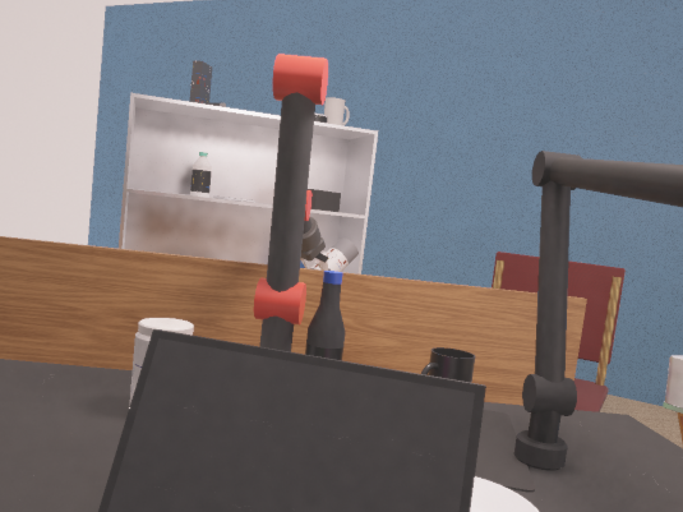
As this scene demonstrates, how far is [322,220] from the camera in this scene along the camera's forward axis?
2.58 meters

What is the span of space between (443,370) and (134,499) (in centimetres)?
59.6

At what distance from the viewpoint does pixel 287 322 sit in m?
0.99

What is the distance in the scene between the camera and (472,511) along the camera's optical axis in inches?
28.77

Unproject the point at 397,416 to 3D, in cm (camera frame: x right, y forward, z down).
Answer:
(5.0, 56.3, 14.4)

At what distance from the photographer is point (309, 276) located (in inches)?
55.59

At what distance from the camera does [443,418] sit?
1.826 ft

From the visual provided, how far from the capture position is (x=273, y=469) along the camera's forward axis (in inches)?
22.13

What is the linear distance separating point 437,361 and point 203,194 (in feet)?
4.63

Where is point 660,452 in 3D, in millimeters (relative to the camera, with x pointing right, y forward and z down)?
(520, 1031, 321)

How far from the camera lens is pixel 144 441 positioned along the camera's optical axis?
1.934ft

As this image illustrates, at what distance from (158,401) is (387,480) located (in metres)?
0.23

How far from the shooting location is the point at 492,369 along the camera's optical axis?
1.47 m

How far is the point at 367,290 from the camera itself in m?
1.43

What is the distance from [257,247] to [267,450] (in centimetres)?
196.9

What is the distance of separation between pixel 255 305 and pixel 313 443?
17.01 inches

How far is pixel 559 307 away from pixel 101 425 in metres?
0.67

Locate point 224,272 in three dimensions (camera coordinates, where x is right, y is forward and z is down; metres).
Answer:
(-0.259, 1.394, 0.037)
